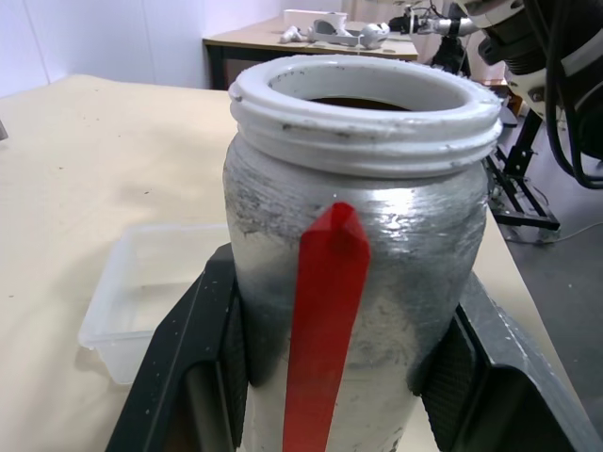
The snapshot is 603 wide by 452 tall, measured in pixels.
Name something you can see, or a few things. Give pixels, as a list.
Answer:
- jar [353, 283]

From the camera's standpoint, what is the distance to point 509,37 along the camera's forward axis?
227mm

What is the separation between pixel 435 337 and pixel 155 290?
0.252 metres

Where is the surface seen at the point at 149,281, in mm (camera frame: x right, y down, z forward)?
(-118, 42, 287)

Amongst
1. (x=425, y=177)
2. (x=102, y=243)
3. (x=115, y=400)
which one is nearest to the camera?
(x=425, y=177)

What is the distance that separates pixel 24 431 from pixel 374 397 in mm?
218

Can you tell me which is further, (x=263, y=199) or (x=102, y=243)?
(x=102, y=243)

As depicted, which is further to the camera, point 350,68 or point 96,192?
point 96,192

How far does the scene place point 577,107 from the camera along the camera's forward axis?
235 mm

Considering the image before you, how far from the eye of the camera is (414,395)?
7.5 centimetres

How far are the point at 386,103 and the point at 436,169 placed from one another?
0.024 meters

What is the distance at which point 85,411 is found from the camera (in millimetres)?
203

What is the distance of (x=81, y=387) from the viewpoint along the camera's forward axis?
0.702ft

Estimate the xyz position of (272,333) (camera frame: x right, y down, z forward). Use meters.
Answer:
(-0.005, 0.019, 0.065)

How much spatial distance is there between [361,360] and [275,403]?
0.023 metres

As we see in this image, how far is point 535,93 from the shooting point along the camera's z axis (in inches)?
9.78

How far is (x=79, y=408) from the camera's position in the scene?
0.205 m

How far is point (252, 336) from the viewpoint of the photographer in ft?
0.228
